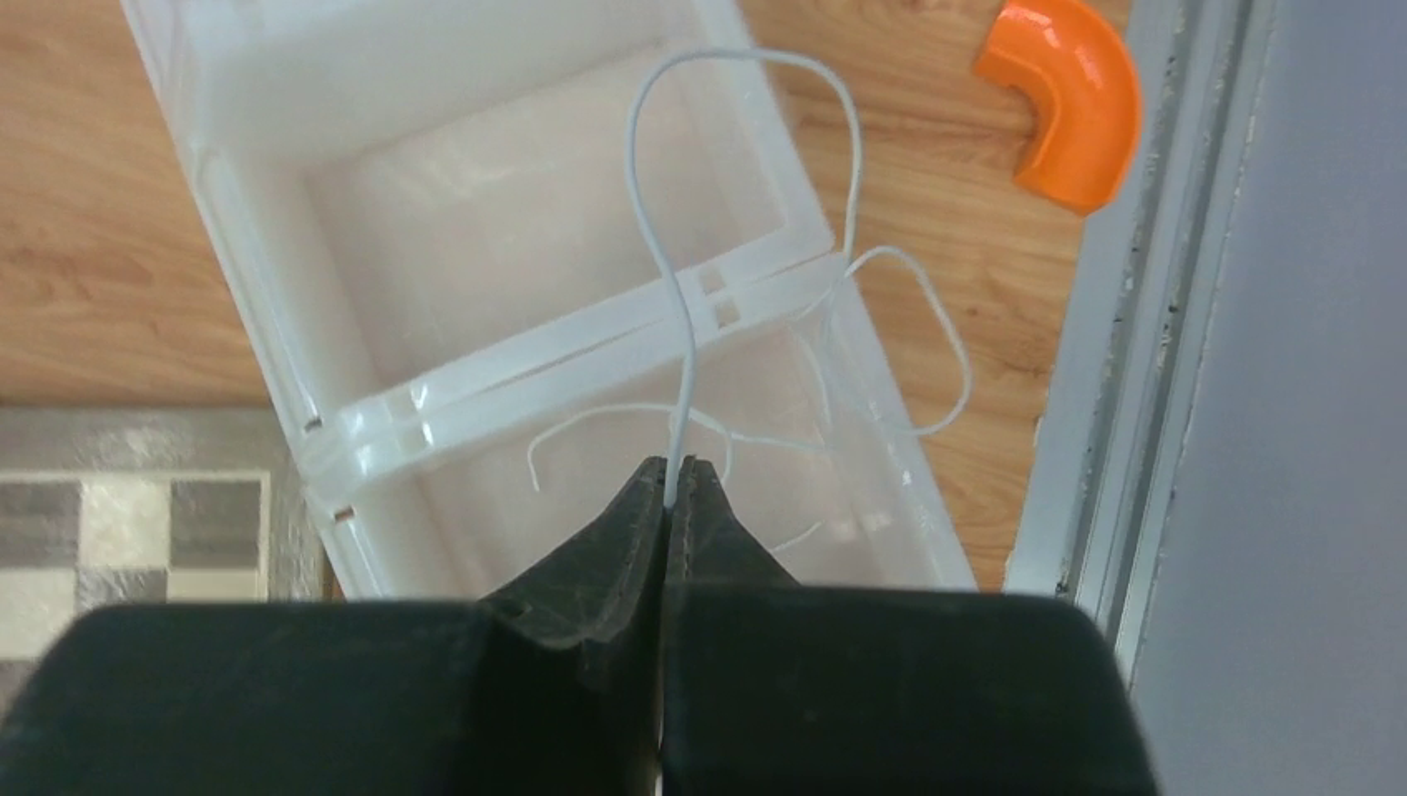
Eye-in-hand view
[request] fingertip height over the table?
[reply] 118 mm
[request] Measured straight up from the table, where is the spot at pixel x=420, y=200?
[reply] 0 mm
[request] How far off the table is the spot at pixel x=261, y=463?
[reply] 25 mm
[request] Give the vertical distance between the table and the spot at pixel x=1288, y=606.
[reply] 25 mm
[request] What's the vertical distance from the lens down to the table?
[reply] 267 mm
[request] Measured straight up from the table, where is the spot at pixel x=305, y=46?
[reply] 70 mm
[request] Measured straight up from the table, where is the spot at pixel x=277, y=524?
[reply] 25 mm
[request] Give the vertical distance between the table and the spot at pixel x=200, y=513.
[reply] 25 mm
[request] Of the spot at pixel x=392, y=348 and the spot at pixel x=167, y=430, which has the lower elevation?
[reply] the spot at pixel x=392, y=348
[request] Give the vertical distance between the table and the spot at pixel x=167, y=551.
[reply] 25 mm
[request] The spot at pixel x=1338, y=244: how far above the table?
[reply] 17 mm
